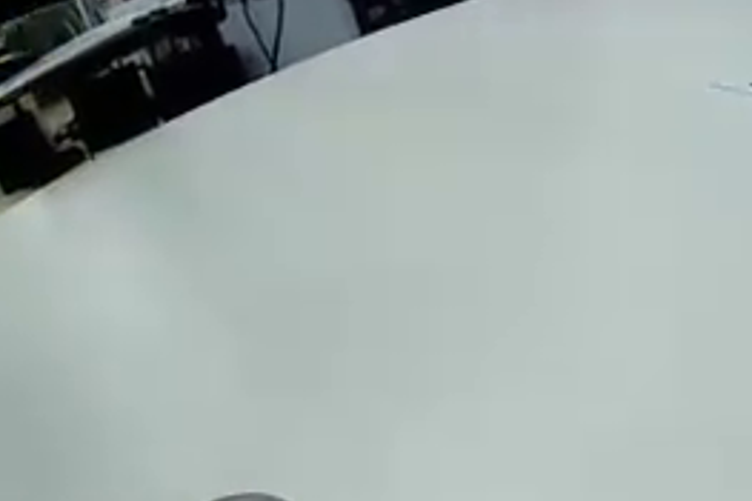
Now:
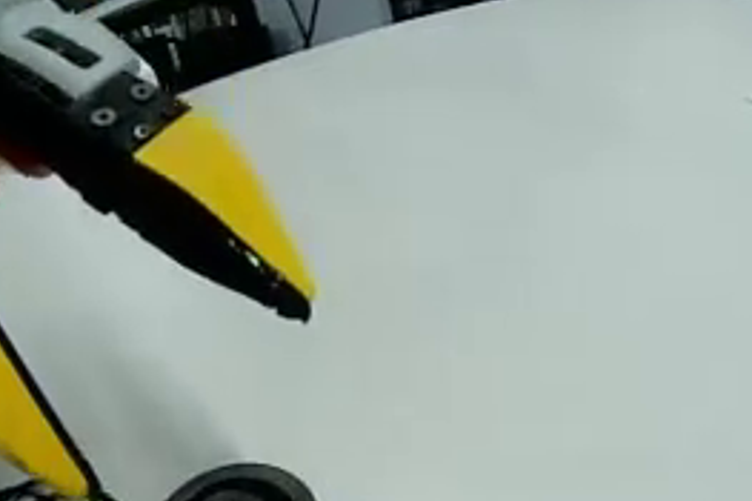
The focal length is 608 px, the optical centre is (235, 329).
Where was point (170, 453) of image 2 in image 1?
[172, 487]
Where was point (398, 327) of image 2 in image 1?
[377, 348]
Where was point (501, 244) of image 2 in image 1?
[472, 257]
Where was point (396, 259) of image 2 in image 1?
[371, 280]
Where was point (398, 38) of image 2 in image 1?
[360, 53]
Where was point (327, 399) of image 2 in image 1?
[314, 423]
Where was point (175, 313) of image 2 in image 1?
[165, 351]
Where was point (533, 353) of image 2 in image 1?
[507, 362]
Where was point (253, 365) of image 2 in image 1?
[242, 396]
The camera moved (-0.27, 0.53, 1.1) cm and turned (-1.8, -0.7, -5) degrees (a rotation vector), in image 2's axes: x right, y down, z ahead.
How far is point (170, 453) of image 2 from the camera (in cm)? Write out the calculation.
In image 1: (172, 487)
Lens distortion: small
With the camera's turn undone = (172, 487) rotated by (1.8, 0.7, 5) degrees = (167, 461)
Disparity in y = 461 - 453 = 8 px, too small to triangulate
Depth ≈ 18.5 cm
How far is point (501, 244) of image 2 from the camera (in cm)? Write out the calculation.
In image 1: (472, 257)
Lens distortion: too large to triangulate
Depth ≈ 22.8 cm
